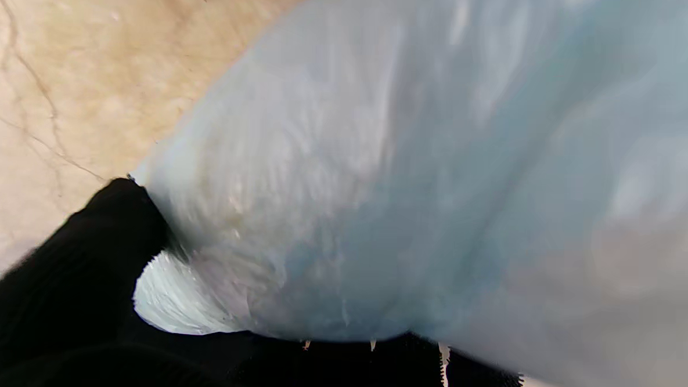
closest to cam between point (105,183) and point (104,67)?

point (104,67)

closest to cam between point (166,112) and point (195,48)?

point (195,48)

closest to cam between point (143,39) and point (22,223)?

point (143,39)

Guess how far point (8,28) is from the lens. (Unit: centimeters) Leave out the unit.

10.7

What distance is there between point (8,28) and point (166,112), in centimeters? Leave out the unit.

5.5

How far off is point (143,39) from point (22,223), in centimeters? Leave out the unit.

25.5

need distance point (104,67) to point (105,183)
(Unit: centimeters) Leave out the unit.

10.0

